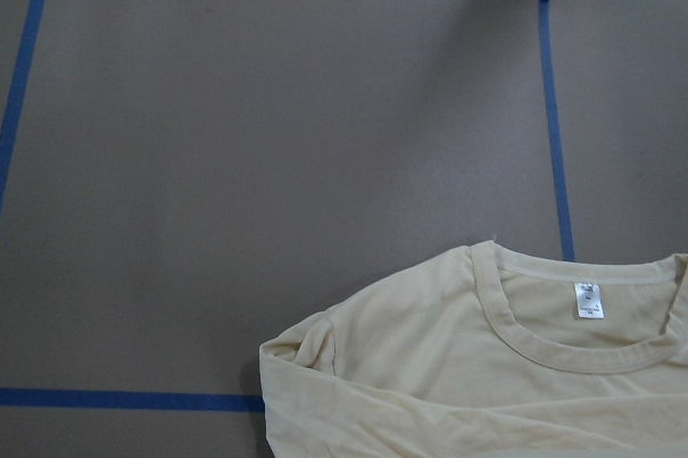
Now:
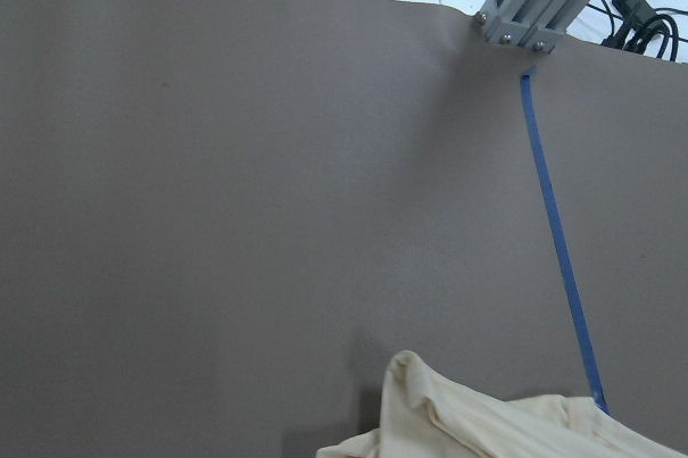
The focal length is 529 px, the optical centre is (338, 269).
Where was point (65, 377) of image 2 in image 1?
[129, 244]
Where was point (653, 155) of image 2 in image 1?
[670, 79]
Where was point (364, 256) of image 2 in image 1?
[372, 163]
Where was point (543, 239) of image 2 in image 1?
[541, 155]
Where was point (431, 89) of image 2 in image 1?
[450, 14]
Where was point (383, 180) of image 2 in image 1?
[396, 98]
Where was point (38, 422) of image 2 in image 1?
[109, 275]
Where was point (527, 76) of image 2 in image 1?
[545, 0]
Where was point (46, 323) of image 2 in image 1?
[115, 203]
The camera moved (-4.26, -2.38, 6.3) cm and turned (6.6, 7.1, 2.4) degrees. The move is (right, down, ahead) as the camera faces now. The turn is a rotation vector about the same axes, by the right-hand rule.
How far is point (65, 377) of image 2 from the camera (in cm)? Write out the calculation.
In image 1: (129, 244)
Lens distortion: small
Without the rotation = (129, 244) rotated by (-6.6, -7.1, -2.4) degrees = (49, 316)
Disparity in y = 316 − 377 = -61 px
Pixels from centre = 316 − 269 = 47 px
Depth = (focal length × move down − pixels from centre × move ahead) ÷ disparity = (529 × (-2.38) − 47 × 6.3) ÷ (-61) = (-1259.02 − 296.1) ÷ (-61) = -1555.12 ÷ (-61) = 25.5 cm
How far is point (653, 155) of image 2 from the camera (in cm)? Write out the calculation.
In image 1: (670, 79)
Lens distortion: small
Without the rotation = (670, 79) rotated by (-6.6, -7.1, -2.4) degrees = (570, 144)
Disparity in x = 570 − 653 = -83 px
Pixels from centre = 570 − 338 = 232 px
Depth = (focal length × move right − pixels from centre × move ahead) ÷ disparity = (529 × (-4.26) − 232 × 6.3) ÷ (-83) = (-2253.54 − 1461.6) ÷ (-83) = -3715.14 ÷ (-83) = 44.8 cm
